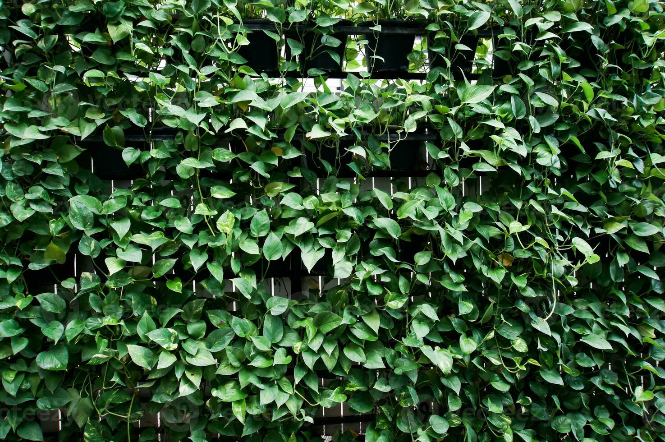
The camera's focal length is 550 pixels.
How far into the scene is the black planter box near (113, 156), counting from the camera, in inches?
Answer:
Approximately 56 in
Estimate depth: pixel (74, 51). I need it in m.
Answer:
Approximately 1.37 m
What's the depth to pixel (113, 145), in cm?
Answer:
Approximately 136 cm
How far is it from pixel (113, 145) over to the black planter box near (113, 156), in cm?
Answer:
Approximately 6 cm
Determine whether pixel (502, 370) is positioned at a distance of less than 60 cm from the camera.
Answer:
No
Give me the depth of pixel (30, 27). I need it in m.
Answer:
Approximately 1.33 m
